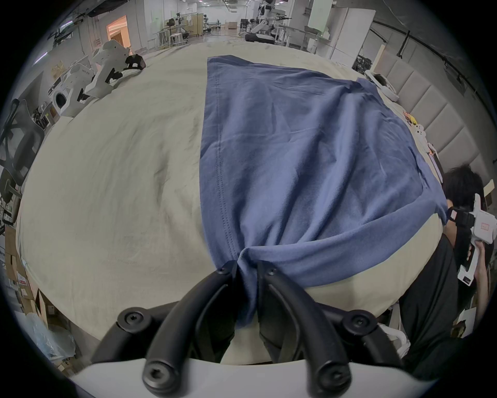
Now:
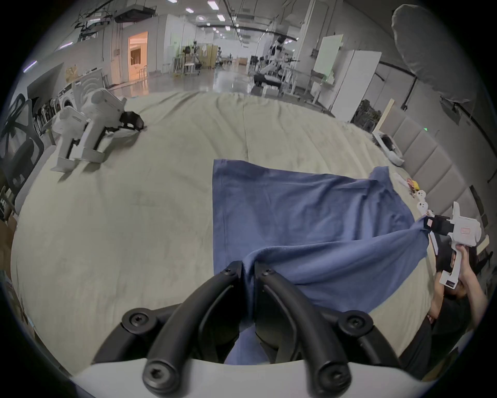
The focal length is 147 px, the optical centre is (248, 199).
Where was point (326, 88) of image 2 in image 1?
[322, 43]
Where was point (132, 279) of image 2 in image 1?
[135, 116]
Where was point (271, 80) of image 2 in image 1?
[264, 38]
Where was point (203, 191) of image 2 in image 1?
[198, 73]
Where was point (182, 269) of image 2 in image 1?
[178, 99]
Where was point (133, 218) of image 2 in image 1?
[143, 93]
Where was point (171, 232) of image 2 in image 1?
[173, 88]
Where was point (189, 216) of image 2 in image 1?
[187, 81]
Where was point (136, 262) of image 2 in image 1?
[142, 107]
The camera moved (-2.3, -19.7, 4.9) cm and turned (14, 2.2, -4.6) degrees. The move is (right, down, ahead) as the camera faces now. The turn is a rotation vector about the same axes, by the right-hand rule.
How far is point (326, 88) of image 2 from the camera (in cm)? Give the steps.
Match in image 1: (322, 43)
Lens distortion: too large to triangulate
Depth ≈ 271.2 cm
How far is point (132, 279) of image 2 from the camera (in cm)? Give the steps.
Match in image 1: (135, 116)
Lens distortion: too large to triangulate
Depth ≈ 12.6 cm
